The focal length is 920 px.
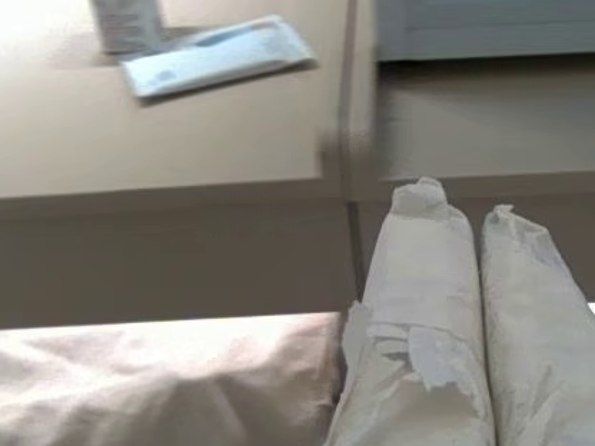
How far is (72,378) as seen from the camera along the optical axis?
0.86m

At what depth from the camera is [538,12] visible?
0.58 meters

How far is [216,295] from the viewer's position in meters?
0.58

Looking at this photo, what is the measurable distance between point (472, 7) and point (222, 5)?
24.6cm

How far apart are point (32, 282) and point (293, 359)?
0.981ft

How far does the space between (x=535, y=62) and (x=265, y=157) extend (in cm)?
19.7

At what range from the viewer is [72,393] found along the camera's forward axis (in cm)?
84.7

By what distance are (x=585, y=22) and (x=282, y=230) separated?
0.759 ft

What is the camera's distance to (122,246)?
0.56 meters

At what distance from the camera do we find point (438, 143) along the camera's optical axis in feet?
1.78

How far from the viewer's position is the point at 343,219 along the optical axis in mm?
541

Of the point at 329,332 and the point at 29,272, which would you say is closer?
the point at 29,272

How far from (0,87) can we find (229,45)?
158 mm

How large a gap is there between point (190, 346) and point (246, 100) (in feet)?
0.96

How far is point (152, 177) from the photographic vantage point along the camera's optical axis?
1.779 feet

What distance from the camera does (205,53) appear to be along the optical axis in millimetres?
665

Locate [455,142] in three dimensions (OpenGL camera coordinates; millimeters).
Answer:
(92, 47, -542)

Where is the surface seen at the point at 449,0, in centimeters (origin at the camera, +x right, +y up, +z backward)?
(9.5, 13.6, -58.2)

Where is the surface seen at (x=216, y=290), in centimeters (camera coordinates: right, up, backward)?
(-4.8, -4.2, -57.6)
